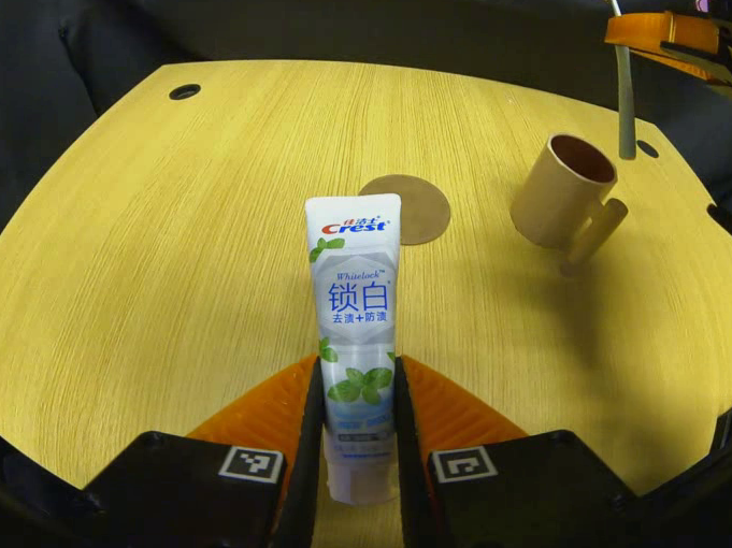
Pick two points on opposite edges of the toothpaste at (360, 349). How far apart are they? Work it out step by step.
True size ≈ 2.9 cm
Endpoints: (318, 349), (395, 349)
Size in the image = 395 - 318 = 77 px
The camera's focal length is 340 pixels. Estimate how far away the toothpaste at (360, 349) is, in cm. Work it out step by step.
Depth = focal length · true size / size in the image = 340 · 2.9 / 77 = 12.8 cm
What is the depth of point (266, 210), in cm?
32.5
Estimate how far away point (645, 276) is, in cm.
30.2
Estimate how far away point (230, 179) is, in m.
0.35
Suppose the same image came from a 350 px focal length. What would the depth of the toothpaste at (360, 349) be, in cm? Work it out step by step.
Depth = focal length · true size / size in the image = 350 · 2.9 / 77 = 13.2 cm
